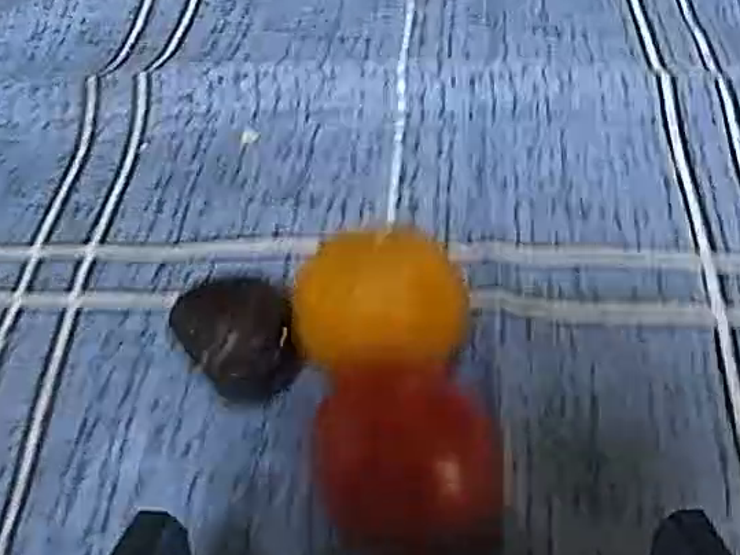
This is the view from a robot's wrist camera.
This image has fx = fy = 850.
Which appears later when sweeping across the photo from right to left, the dark fruit seen at (231, 327) or the red fruit seen at (407, 458)?
the dark fruit
Would pushing the dark fruit seen at (231, 327) to the right, as seen from the camera, move it toward the red fruit seen at (407, 458)?
yes
Measuring in pixels up from the bottom edge of the photo, is the dark fruit seen at (231, 327) at a lesser height than the red fruit seen at (407, 458)?
no
